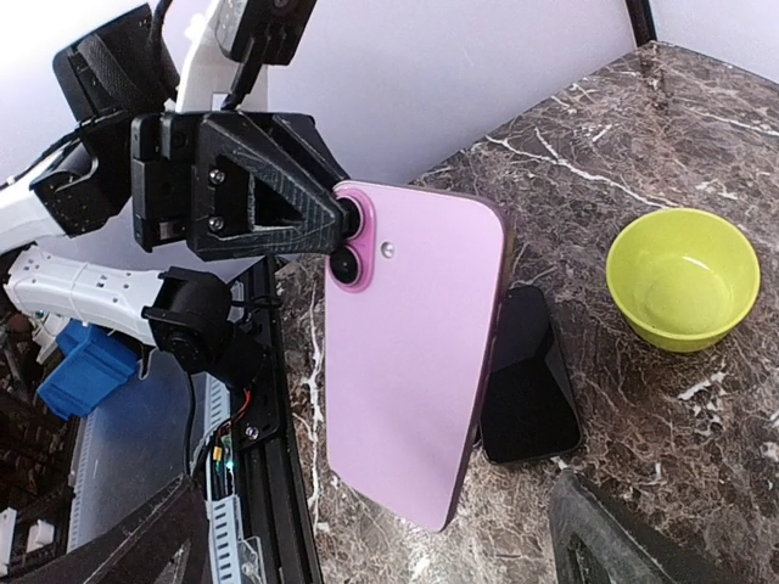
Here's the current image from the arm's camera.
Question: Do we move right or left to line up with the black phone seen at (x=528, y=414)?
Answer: right

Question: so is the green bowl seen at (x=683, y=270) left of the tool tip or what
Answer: no

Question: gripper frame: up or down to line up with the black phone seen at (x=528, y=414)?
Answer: down

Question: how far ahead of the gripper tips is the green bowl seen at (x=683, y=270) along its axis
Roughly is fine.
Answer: 18 centimetres

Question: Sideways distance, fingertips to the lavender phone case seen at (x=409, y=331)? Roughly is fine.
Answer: right 1 centimetre

